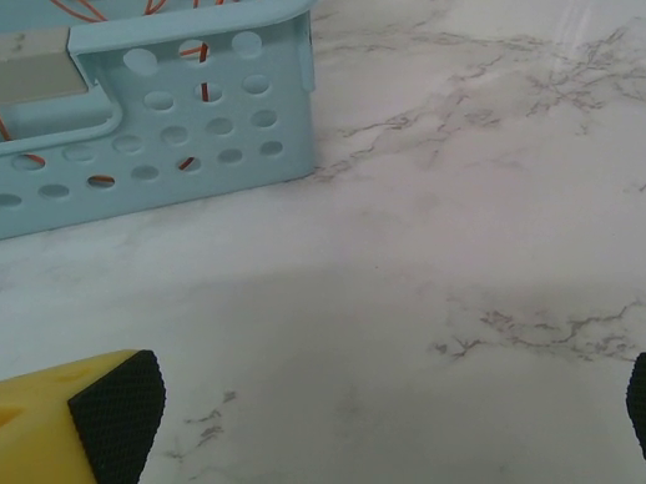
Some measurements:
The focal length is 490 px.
The blue basket at <181, 122> is positioned to the gripper's left.
The along-axis distance from the fingertips to the blue basket at <181, 122> works out to 8.0 centimeters.
From the hand camera's perspective, the blue basket at <181, 122> is offset from the gripper centerline by 2.3 centimeters up.
